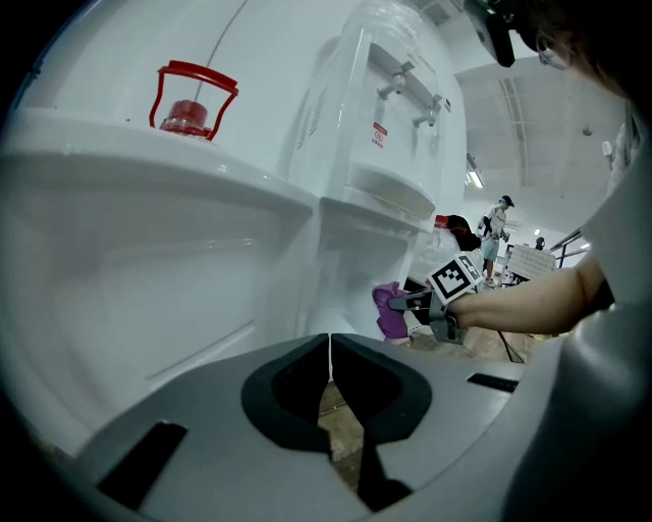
Distance from camera to point (305,125): does it exceed 22 cm?
Yes.
Does point (343,337) lie beyond 16 cm of the camera?
No.
Estimate the distance that separates point (305,125) and point (424,291). Report lengths in cm.
About 45.6 cm.
Hey, which is nearer the camera, point (428,192) or point (427,273)?
Point (428,192) is nearer the lens.
Distance to point (424,291) exceeds distance to point (304,264) by how much (cm)?
I'd say 6.6 cm.
What's the as-the-crow-flies distance from point (343,337) to point (304,264) (cm)?
I'd say 12.2 cm.
